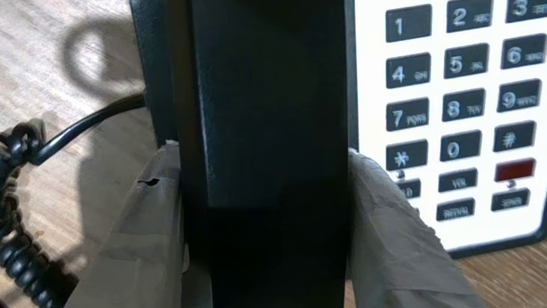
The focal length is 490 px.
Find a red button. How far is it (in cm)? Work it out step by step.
Location: (510, 170)
Edges: (496, 173), (533, 167)
Size in pixels = sqrt((533 - 496)^2 + (173 - 167)^2) = 37 px
True size: about 1.4 cm
Depth = focal length * true size / size in pixels = 490 * 1.4 / 37 = 18.5 cm
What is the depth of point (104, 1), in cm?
19.0
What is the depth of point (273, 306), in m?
0.12
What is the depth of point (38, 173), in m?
0.21
